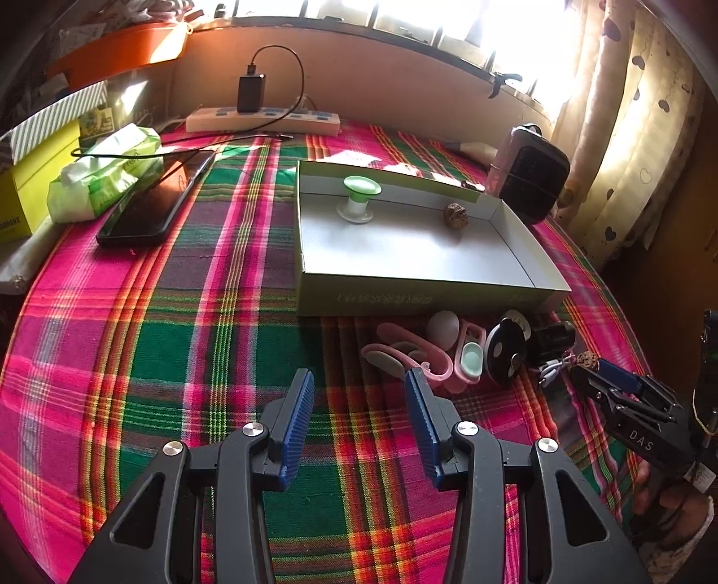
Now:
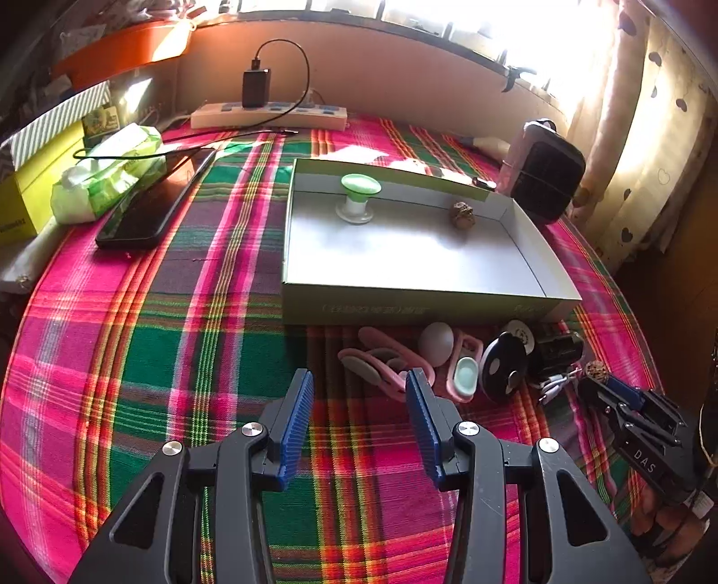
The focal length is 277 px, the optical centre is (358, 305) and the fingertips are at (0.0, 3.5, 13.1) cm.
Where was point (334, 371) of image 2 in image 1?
[350, 360]
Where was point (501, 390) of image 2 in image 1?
[504, 372]
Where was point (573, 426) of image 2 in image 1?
[571, 407]
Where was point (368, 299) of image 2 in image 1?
[380, 289]
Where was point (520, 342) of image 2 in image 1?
[519, 328]
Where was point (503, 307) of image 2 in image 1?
[501, 297]
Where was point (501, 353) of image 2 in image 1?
[503, 337]
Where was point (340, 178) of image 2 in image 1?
[342, 179]
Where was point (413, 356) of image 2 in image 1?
[424, 341]
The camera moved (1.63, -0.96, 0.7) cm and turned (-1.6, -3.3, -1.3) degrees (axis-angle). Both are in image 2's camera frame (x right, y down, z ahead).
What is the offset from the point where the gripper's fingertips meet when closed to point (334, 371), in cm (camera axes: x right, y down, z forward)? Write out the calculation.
In image 1: (350, 360)
Lens distortion: small
Without the rotation = (350, 360) rotated by (1.6, 3.3, 1.3) degrees = (365, 352)
Shift in x = 365 - 334 = 31 px
Pixels from centre = 365 - 358 = 7 px
Depth = (focal length × move right - pixels from centre × move ahead) / shift = (277 × 1.63 - 7 × 0.7) / 31 = (451.51 - 4.9) / 31 = 446.61 / 31 = 14.4 cm
Right of the camera = (x - centre x) × depth / focal length = (334 - 358) × 14.4 / 277 = -1.2 cm
Down from the camera = (y - centre y) × depth / focal length = (371 - 305) × 14.4 / 277 = 3.4 cm
Offset = (right, down, depth) - fingertips = (-1.2, 3.4, 14.4) - (0.0, 3.5, 13.1) = (-1.2, -0.1, 1.3) cm
If I closed now, would that point be between the fingertips? maybe
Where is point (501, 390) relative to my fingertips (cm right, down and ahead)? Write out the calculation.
In image 1: (504, 372)
Lens distortion: too large to triangulate
Estimated depth ≈ 14.7 cm
Right of the camera ≈ 8.6 cm
Down from the camera ≈ 5.1 cm
Offset = (right, down, depth) - fingertips = (8.6, 5.1, 14.7) - (0.0, 3.5, 13.1) = (8.6, 1.6, 1.6) cm
If I closed now, would that point be between the fingertips? no
